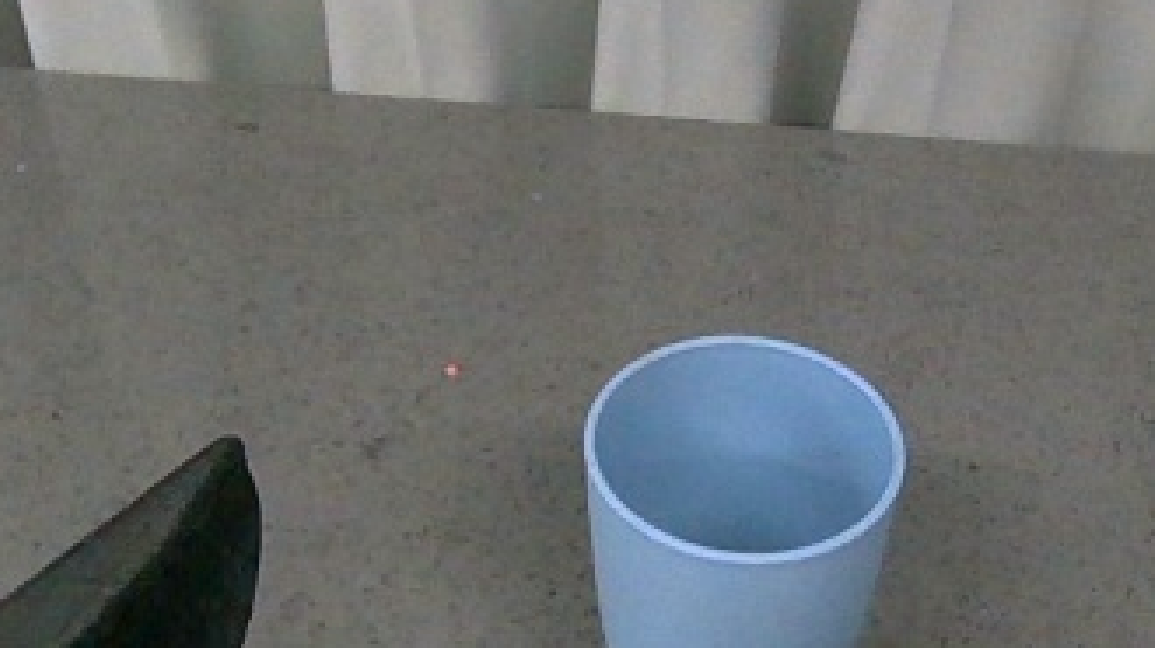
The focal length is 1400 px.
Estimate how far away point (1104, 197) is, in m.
0.640
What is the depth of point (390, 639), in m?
0.408
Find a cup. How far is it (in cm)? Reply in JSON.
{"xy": [743, 457], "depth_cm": 38.5}
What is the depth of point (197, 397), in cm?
49.9
